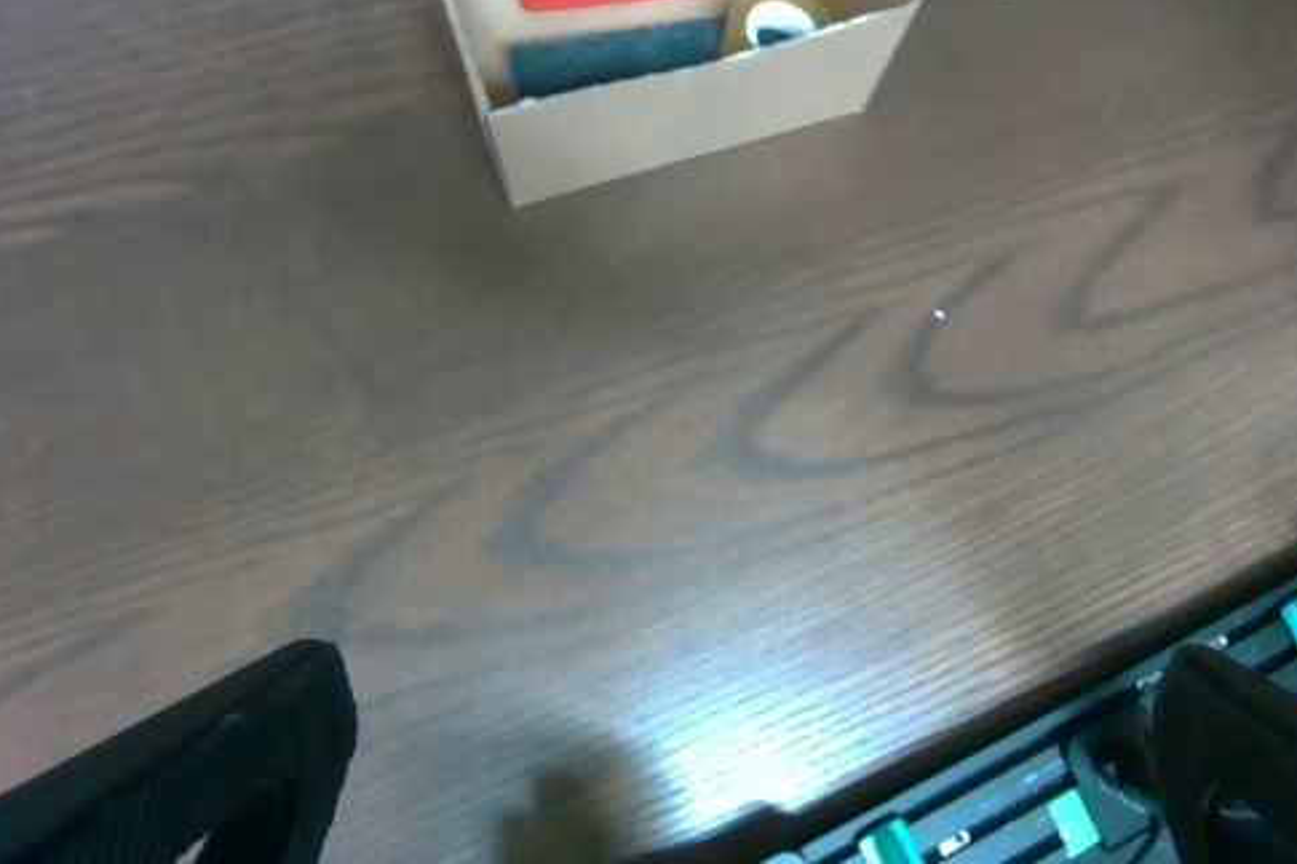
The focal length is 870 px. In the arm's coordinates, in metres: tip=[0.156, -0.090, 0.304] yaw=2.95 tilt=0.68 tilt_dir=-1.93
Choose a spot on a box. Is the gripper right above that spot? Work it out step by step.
Box: pixel (573, 140)
Where the gripper would land: (646, 601)
Gap right in the image ≈ -0.040 m
Gap up in the image ≈ 0.197 m
Image right, in the arm's axes = (cos(yaw), sin(yaw)) = (cos(2.95), sin(2.95)) = (-0.982, 0.190)
Image up, in the arm's axes = (-sin(yaw), cos(yaw)) = (-0.190, -0.982)
Move = gap right * image right + gap up * image up = -0.040 * (-0.982, 0.190) + 0.197 * (-0.190, -0.982) = (0.002, -0.201) m
Goal = tip + move = (0.156, -0.090) + (0.002, -0.201) = (0.158, -0.291) m
Length of the move = sqrt(0.002^2 + (-0.201)^2) = 0.201 m
Lined up (within 0.02 m)? 0.201 >= 0.02, so no
